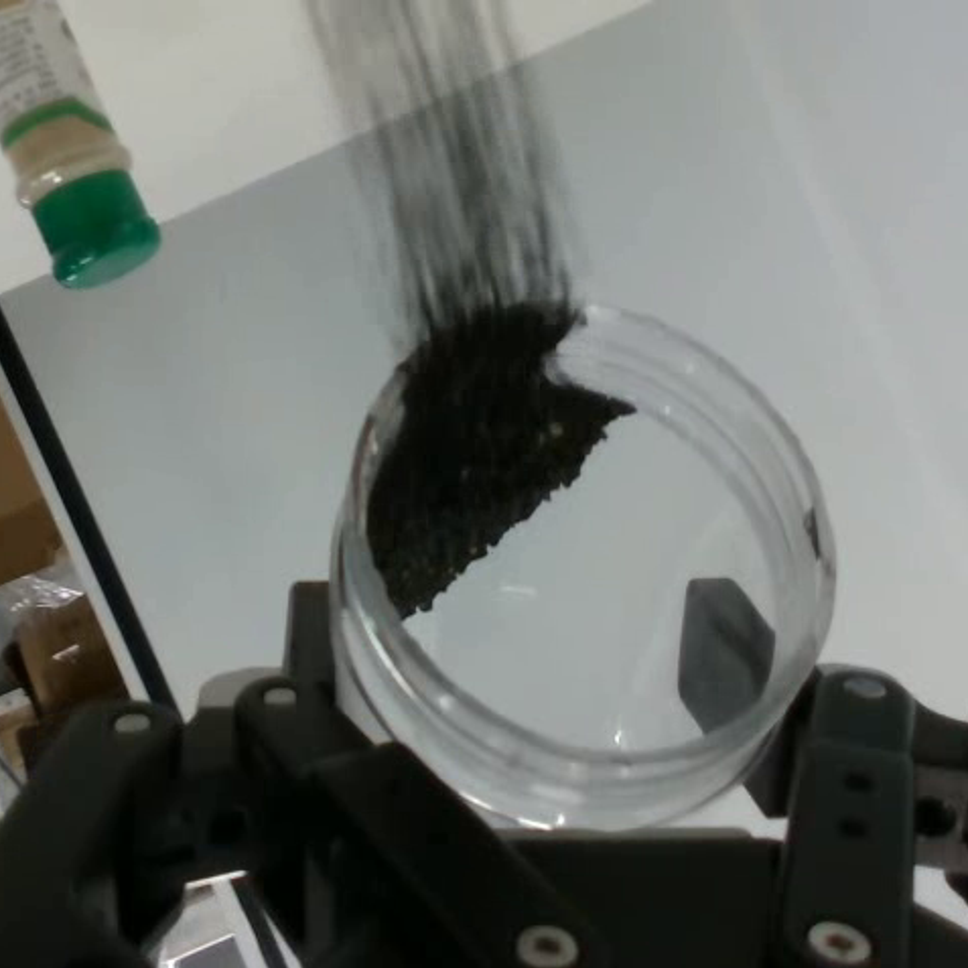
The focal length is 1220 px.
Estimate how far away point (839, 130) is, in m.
0.900
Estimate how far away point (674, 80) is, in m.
0.915
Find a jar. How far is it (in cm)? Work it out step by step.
Location: (65, 151)
Edge pixels: (5, 147), (102, 105)
Apparent span = sqrt((102 - 5)**2 + (147 - 105)**2) = 106 px
True span ~ 3.2 cm
Distance = focal length * true span / apparent span = 1220 * 3.2 / 106 = 36.8 cm
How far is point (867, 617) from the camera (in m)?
0.936
